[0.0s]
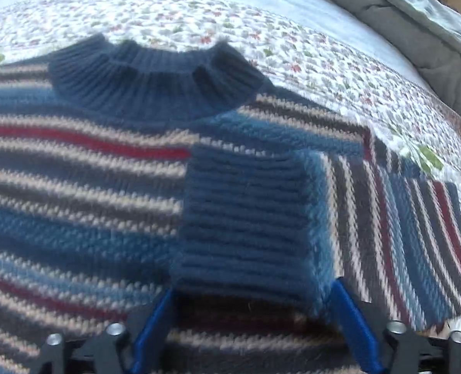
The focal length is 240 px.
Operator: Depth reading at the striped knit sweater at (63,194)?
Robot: 11 cm
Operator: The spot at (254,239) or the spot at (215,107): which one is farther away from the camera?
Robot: The spot at (215,107)
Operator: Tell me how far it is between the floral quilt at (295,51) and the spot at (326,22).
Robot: 17 cm
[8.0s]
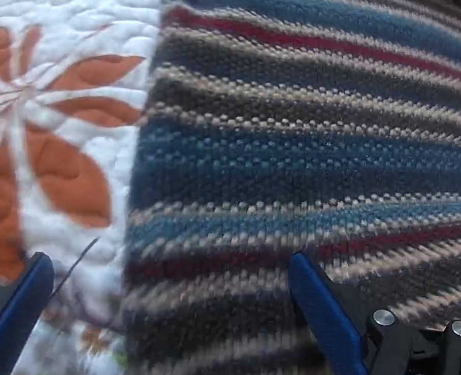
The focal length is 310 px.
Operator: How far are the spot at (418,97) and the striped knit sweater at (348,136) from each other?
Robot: 6 cm
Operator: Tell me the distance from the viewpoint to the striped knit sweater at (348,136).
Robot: 14 cm
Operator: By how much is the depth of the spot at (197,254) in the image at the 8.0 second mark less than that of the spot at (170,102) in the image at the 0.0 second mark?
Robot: 5 cm
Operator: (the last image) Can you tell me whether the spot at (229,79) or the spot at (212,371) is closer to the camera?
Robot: The spot at (212,371)
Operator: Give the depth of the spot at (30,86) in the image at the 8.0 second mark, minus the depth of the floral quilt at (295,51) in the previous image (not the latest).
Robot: -11 cm
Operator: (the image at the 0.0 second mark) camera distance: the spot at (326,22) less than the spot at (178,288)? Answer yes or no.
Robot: No
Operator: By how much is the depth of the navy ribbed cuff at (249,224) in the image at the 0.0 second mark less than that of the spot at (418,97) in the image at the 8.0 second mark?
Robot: 4 cm
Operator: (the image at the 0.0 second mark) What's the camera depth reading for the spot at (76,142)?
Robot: 13 cm
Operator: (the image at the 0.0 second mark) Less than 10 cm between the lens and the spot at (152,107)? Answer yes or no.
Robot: No
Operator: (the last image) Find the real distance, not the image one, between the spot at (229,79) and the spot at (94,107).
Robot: 6 cm
